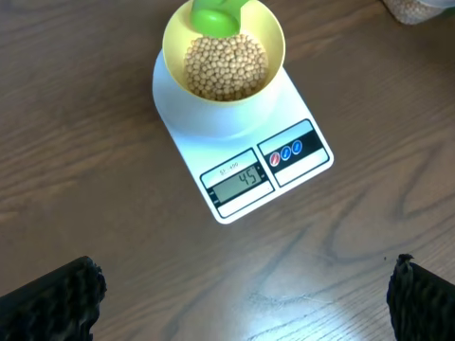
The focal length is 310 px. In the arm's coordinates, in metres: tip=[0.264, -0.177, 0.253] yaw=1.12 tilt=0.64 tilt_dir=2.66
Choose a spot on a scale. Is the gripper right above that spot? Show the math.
Scale: pixel (308, 155)
Spot straight below the gripper: (241, 243)
Gap right in the image ≈ 0.074 m
Gap up in the image ≈ 0.099 m
Image right, in the arm's axes = (cos(yaw), sin(yaw)) = (cos(1.12), sin(1.12)) = (0.436, 0.900)
Image up, in the arm's axes = (-sin(yaw), cos(yaw)) = (-0.900, 0.436)
Move = gap right × image right + gap up × image up = 0.074 × (0.436, 0.900) + 0.099 × (-0.900, 0.436) = (-0.057, 0.110) m
New position = tip + move = (0.264, -0.177) + (-0.057, 0.110) = (0.207, -0.067) m
Distance to move = √((-0.057)² + 0.110²) = 0.124 m
Lined up (within 0.02 m)? 0.124 ≥ 0.02, so no
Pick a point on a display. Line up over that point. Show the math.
Display: pixel (239, 178)
Spot straight below the gripper: (241, 243)
Gap right in the image ≈ -0.004 m
Gap up in the image ≈ 0.072 m
Image right, in the arm's axes = (cos(yaw), sin(yaw)) = (cos(1.12), sin(1.12)) = (0.436, 0.900)
Image up, in the arm's axes = (-sin(yaw), cos(yaw)) = (-0.900, 0.436)
Move = gap right × image right + gap up × image up = -0.004 × (0.436, 0.900) + 0.072 × (-0.900, 0.436) = (-0.067, 0.028) m
New position = tip + move = (0.264, -0.177) + (-0.067, 0.028) = (0.197, -0.149) m
Distance to move = √((-0.067)² + 0.028²) = 0.073 m
Lined up already (within 0.02 m)? 0.073 ≥ 0.02, so no
